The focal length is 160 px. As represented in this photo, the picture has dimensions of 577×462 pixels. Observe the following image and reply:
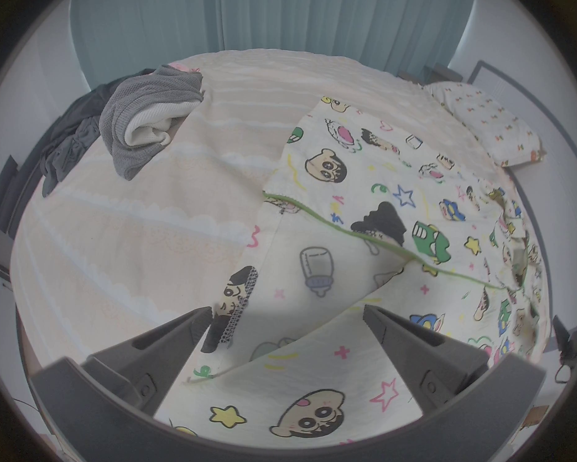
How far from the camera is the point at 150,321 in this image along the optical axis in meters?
0.083

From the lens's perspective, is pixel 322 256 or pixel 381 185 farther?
pixel 381 185

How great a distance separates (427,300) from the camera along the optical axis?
0.094 meters

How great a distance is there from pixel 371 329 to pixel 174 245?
0.487 ft

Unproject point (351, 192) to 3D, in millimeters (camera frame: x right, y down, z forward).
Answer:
(56, -34, 134)

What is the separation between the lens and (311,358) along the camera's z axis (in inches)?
3.07

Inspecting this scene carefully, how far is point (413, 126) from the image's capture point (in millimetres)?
231

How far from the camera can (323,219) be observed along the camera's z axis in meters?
0.120

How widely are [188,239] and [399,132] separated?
1.008 feet

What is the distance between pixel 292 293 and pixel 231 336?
0.049 meters

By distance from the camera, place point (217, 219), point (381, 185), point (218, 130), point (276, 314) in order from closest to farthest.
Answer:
point (276, 314) < point (217, 219) < point (381, 185) < point (218, 130)

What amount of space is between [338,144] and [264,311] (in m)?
0.177

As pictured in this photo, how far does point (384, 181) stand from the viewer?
5.65 inches

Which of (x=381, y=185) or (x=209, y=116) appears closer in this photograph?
(x=381, y=185)

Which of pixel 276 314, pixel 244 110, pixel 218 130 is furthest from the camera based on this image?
pixel 244 110

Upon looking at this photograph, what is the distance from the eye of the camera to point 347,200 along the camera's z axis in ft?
0.426

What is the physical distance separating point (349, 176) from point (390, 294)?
0.107 m

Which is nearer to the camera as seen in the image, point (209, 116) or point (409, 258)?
point (409, 258)

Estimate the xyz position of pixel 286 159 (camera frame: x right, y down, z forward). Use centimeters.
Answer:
(-0.1, -6.5, 14.0)

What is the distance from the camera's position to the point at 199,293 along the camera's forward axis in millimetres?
96

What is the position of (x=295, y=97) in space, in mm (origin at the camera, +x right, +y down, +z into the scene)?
(14, -232, 227)

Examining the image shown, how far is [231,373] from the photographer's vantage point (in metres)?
0.075
